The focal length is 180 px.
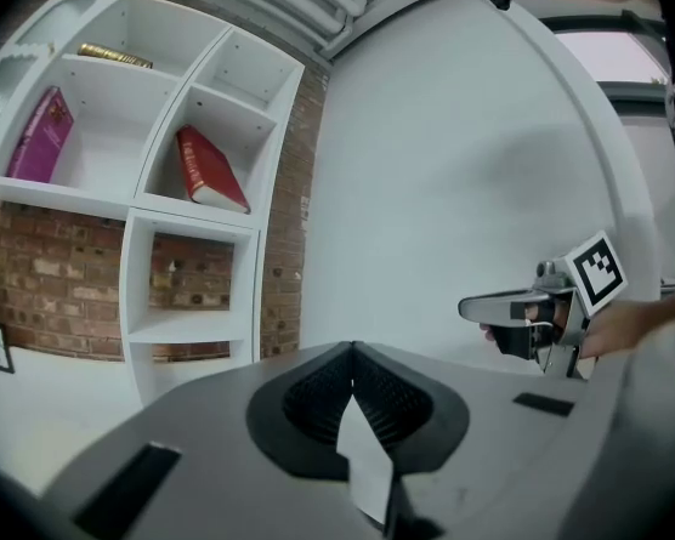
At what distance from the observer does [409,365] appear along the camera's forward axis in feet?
0.252

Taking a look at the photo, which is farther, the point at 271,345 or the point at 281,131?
the point at 271,345

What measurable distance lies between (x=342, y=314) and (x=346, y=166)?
1.940 feet

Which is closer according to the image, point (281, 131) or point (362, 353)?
point (362, 353)

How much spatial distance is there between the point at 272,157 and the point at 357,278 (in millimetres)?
453

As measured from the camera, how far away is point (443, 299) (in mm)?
415

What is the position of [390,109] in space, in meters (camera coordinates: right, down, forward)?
(0.197, -0.610, 0.533)

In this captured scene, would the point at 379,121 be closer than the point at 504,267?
No

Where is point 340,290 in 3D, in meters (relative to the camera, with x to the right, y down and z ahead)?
(0.011, 0.077, 0.679)

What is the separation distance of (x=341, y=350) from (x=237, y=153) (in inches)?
29.28

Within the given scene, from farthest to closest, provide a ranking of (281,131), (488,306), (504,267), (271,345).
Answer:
(271,345) > (281,131) > (504,267) > (488,306)

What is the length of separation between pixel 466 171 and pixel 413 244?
9.60 inches

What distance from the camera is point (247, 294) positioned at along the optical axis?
1.364ft

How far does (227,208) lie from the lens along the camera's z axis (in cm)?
39.0

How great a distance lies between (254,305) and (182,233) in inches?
13.10

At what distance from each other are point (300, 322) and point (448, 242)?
2.344 feet

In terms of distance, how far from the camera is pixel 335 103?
2.544 feet

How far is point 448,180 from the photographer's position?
0.404 metres

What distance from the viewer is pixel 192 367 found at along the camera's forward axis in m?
0.497

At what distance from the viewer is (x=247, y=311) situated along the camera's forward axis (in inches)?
16.23

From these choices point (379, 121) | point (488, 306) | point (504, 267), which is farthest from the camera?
point (379, 121)

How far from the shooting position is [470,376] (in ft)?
0.196

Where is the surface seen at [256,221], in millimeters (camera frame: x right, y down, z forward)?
(-193, -113, 409)
